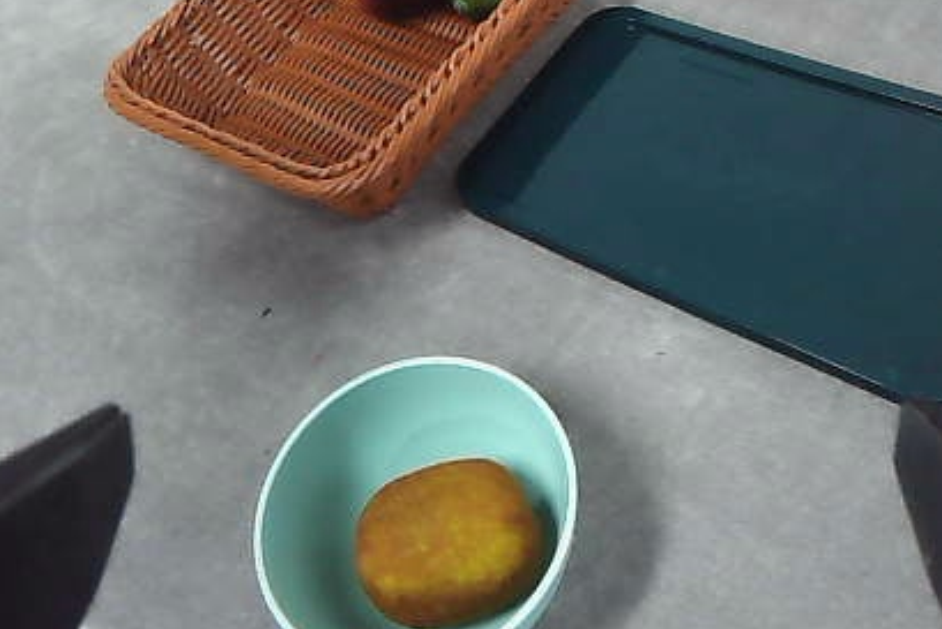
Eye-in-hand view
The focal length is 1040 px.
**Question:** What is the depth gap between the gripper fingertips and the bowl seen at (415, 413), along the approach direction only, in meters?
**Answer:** Around 0.260 meters to go.

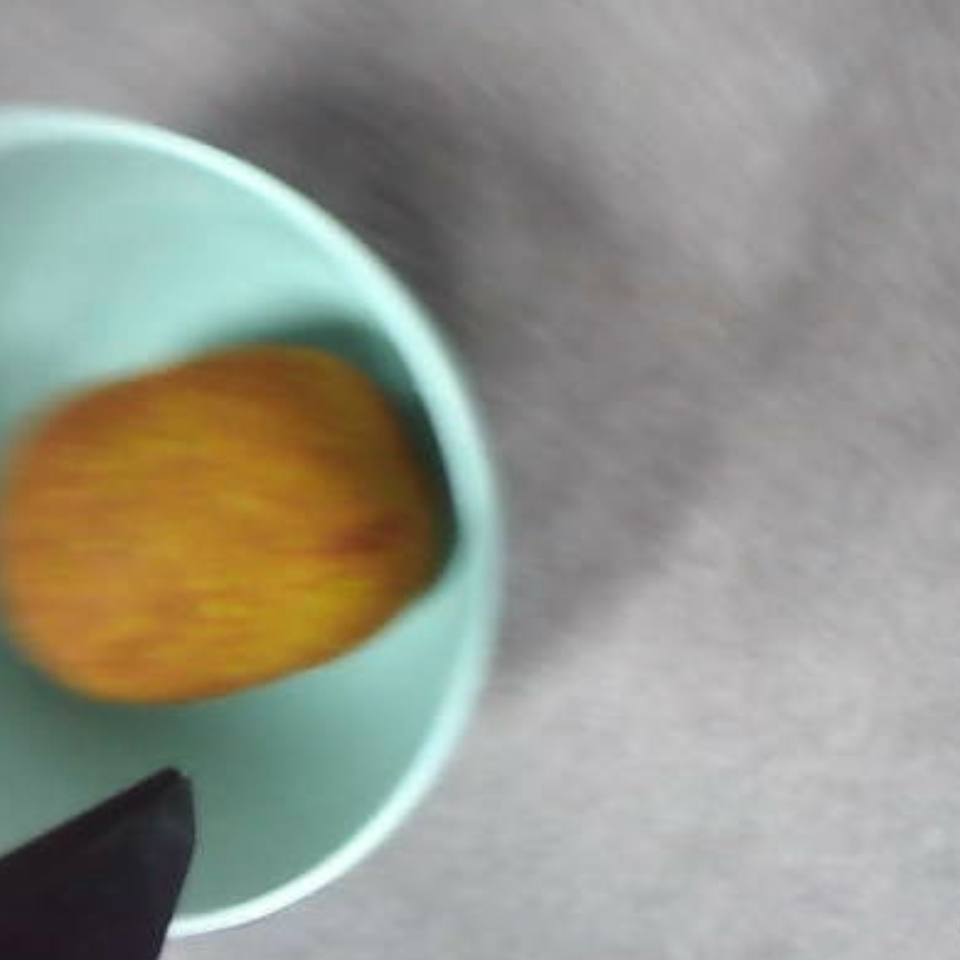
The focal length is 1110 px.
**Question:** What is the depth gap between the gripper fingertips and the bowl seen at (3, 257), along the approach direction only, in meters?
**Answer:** Around 0.076 meters to go.

